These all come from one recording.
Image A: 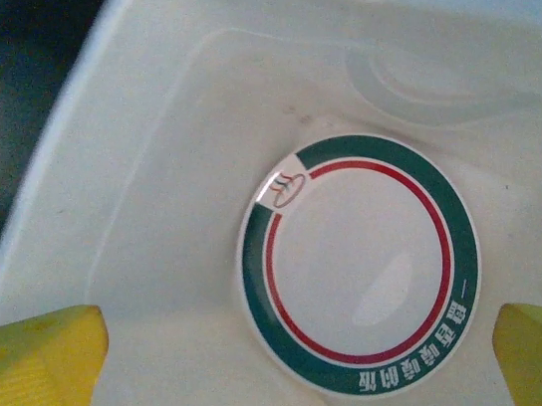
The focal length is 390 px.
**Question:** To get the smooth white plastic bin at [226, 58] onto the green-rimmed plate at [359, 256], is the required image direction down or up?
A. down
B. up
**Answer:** A

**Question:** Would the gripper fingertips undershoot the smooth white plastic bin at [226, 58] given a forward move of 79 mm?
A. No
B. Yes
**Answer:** B

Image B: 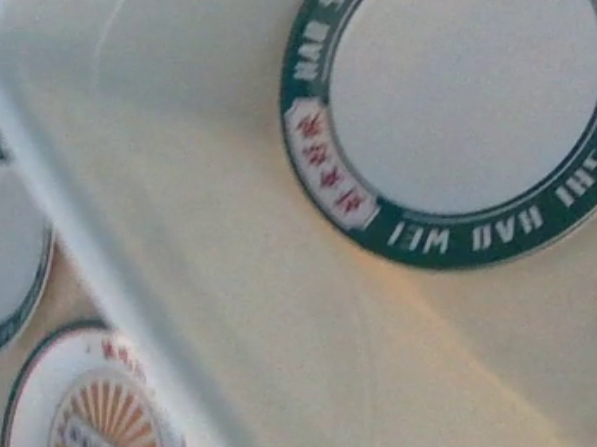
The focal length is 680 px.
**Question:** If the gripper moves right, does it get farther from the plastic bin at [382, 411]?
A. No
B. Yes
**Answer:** A

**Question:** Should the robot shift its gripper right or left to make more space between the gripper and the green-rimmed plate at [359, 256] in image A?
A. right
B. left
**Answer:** B

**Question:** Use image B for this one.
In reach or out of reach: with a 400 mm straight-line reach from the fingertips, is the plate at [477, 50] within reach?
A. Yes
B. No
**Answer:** A

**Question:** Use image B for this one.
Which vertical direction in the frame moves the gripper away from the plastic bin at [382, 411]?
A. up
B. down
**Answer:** A

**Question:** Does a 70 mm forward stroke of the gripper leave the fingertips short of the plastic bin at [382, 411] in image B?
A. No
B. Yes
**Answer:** B

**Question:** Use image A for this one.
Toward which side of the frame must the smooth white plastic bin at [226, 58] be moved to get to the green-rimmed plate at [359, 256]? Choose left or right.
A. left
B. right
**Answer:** B

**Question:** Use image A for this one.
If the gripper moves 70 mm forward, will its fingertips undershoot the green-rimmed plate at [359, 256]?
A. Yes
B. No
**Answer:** A

